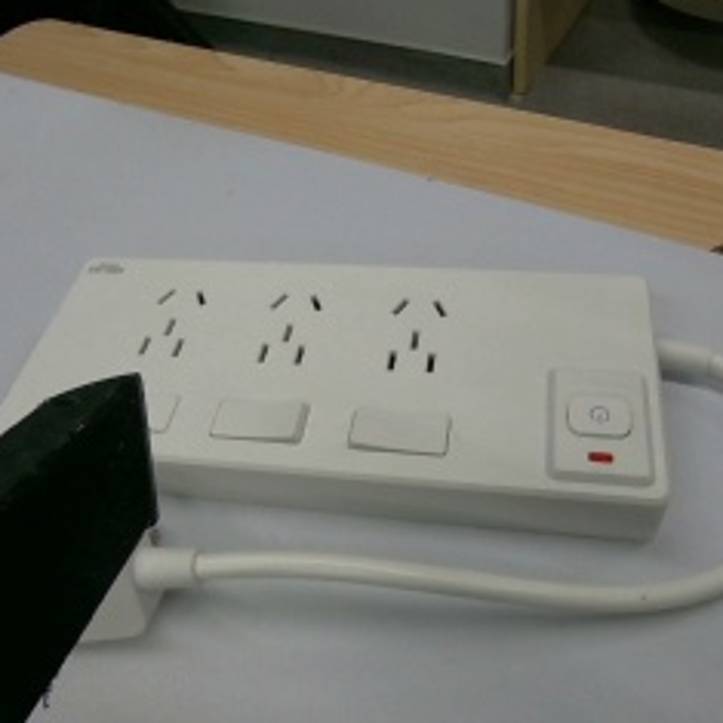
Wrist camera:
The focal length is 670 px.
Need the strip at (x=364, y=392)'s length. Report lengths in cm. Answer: 20.9 cm
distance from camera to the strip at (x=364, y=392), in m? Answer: 0.211 m
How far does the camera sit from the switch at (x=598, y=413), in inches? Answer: 7.6 in
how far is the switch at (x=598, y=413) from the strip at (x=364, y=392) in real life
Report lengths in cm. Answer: 7.1 cm
